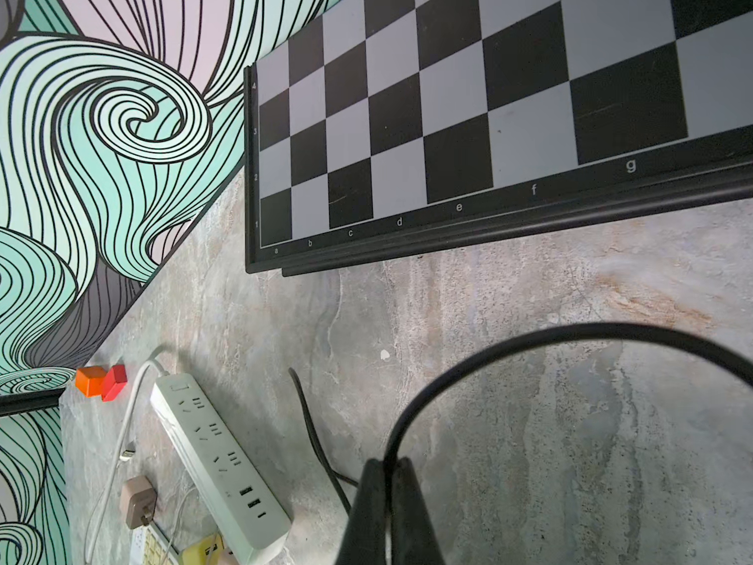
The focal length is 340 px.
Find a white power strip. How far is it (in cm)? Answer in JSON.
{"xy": [243, 505], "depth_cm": 29.8}
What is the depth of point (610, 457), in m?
0.185
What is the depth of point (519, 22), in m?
0.182
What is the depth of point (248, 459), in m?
0.341
